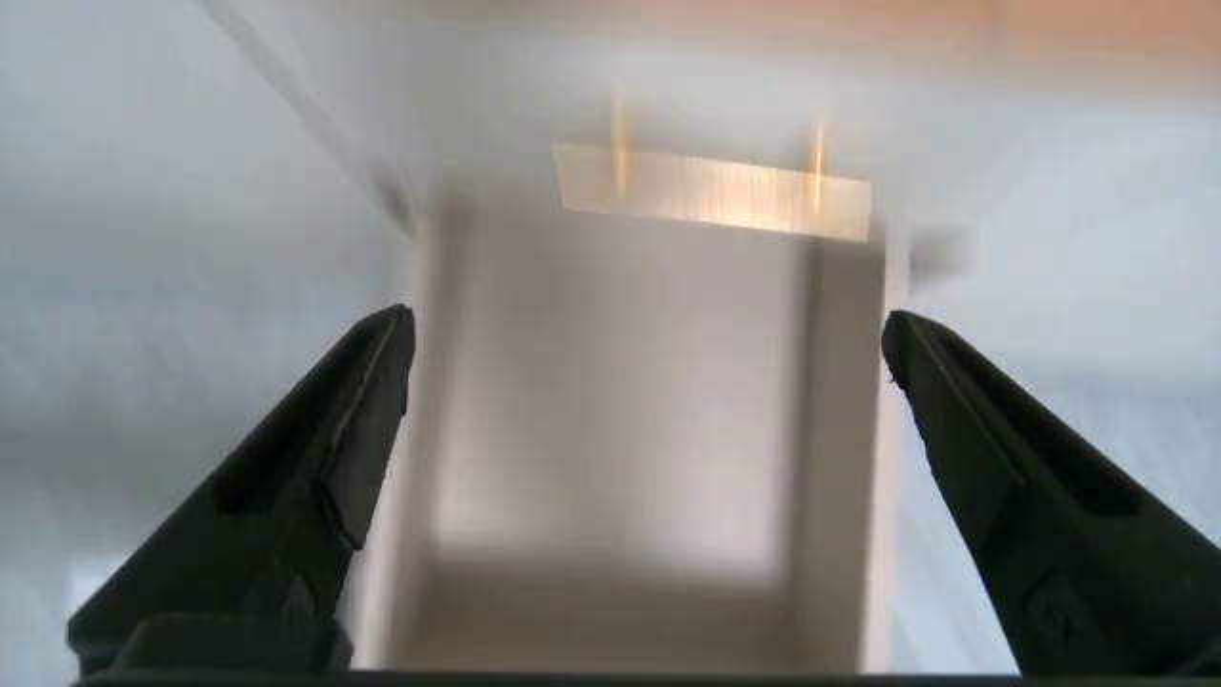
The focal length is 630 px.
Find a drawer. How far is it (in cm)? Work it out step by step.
Location: (630, 439)
Endpoints: (419, 427), (877, 445)
Size in pixels = sqrt((877 - 419)^2 + (445 - 427)^2) = 458 px
Physical size: about 34.3 cm
Depth = focal length * physical size / size in pixels = 630 * 34.3 / 458 = 47.2 cm
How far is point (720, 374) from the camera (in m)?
0.52
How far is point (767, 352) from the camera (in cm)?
52.2
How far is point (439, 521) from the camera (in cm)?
50.3
